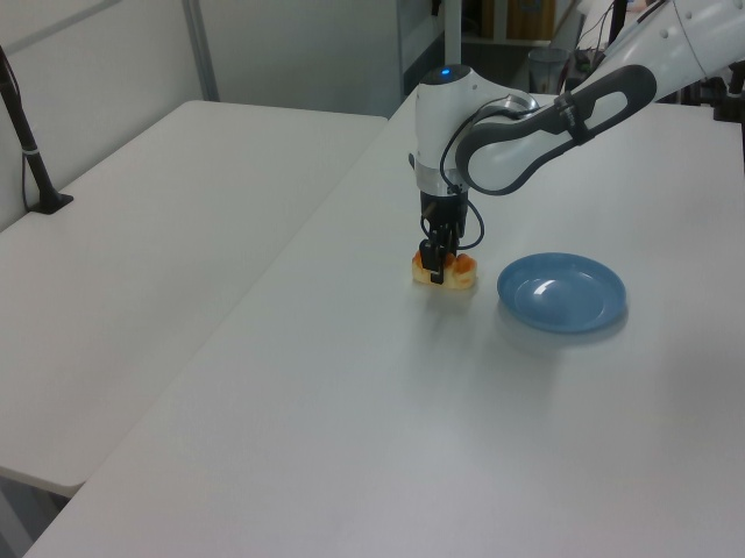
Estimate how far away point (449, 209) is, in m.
1.083
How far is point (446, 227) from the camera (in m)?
1.126
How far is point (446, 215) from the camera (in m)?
1.089
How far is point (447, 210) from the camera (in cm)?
108.4
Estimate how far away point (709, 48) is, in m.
0.819
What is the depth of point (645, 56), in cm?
83.4
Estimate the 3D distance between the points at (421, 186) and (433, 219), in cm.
5.8
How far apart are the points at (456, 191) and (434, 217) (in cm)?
6.6
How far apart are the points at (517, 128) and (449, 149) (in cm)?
14.4
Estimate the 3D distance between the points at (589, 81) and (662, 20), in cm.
10.5
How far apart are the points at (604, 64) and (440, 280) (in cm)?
44.3
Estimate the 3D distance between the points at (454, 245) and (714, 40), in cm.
51.2
